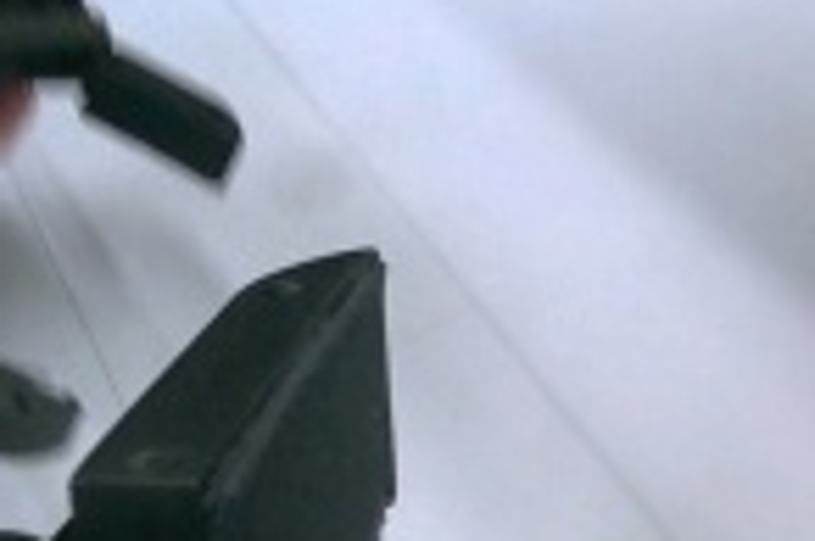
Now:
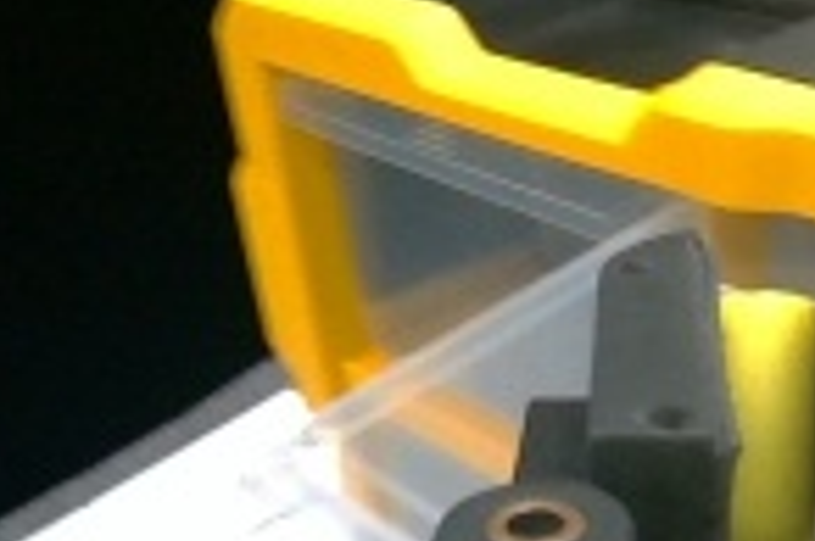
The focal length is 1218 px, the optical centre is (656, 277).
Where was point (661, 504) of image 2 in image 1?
on the gripper
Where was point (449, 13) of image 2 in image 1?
out of view
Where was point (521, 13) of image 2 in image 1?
out of view
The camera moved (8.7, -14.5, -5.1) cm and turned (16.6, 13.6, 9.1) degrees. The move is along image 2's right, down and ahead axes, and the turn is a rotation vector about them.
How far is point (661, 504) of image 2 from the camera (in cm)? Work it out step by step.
Same point in image 1: it moves with the camera, so can't triangulate
Estimated depth ~ 7.9 cm
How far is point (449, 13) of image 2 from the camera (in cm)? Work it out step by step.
Same point in image 1: out of view, so can't triangulate
Estimated depth ~ 24.5 cm
